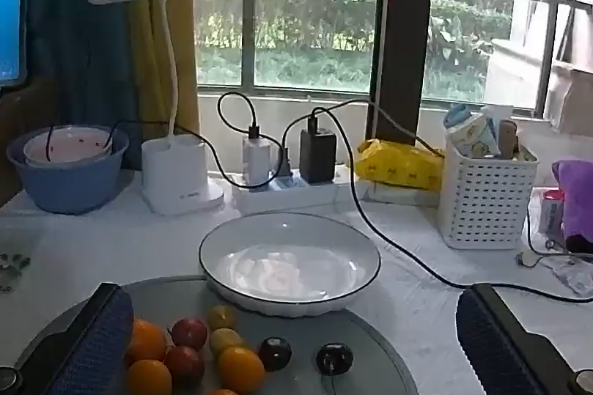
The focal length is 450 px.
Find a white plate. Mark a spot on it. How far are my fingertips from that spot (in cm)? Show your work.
Where the fingertips would meet: pixel (296, 286), depth ≈ 12.9 cm
White plate: pixel (276, 262), depth ≈ 46.2 cm
Ahead = object depth − fingertip depth = 46.2 − 12.9 = 33.3 cm
Right of the fingertips ≈ -1.8 cm
Down from the fingertips ≈ 6.8 cm
Distance = √(ahead² + right² + down²) = √(33.3² + (-1.8)² + 6.8²) = 34.0 cm
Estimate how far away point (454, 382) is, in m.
0.311
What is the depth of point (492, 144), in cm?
48.6
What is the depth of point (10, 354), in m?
0.300
